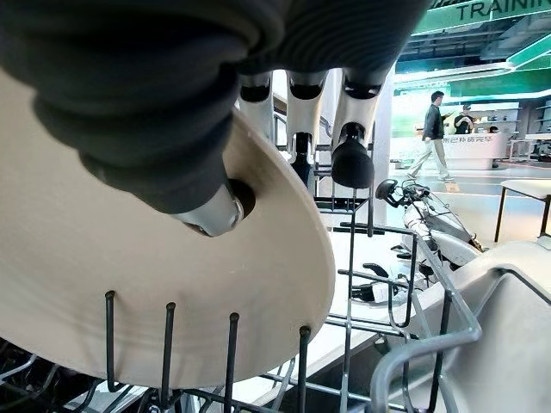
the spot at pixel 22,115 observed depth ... 12.1cm.
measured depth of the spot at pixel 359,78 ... 9.5cm.
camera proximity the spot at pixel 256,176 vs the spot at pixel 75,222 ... The spot at pixel 256,176.
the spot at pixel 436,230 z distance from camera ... 105.8cm.
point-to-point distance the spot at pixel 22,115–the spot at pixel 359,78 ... 14.3cm.
